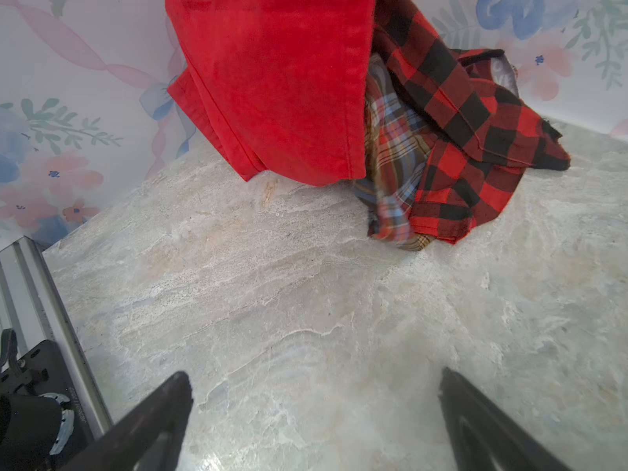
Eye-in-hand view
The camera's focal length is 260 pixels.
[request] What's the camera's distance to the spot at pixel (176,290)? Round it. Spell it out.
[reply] thirty-six centimetres
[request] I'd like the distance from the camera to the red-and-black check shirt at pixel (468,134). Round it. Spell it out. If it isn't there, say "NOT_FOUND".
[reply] thirty-four centimetres
